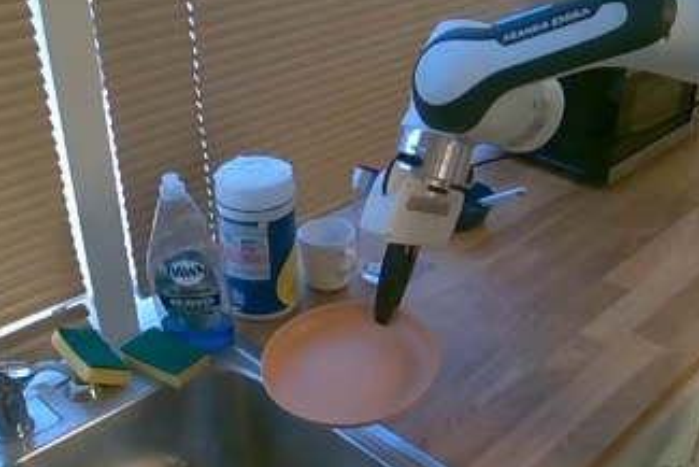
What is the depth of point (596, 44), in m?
0.760
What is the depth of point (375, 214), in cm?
94.0
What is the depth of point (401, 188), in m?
0.932
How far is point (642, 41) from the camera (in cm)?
74.8
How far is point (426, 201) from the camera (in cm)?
99.7
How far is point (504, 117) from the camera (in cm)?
87.4
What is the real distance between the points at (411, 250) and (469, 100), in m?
0.233
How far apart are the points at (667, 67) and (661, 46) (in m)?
0.026
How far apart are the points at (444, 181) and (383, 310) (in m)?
0.169
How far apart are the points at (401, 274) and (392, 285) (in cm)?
1.8
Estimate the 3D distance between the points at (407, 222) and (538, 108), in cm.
18.4
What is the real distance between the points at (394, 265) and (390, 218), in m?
0.100
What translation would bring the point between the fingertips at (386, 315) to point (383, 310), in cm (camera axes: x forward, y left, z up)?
-0.7, 0.3, 0.6
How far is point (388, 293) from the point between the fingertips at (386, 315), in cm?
3.0
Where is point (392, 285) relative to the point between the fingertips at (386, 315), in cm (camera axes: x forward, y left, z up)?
-1.8, -0.6, 3.7
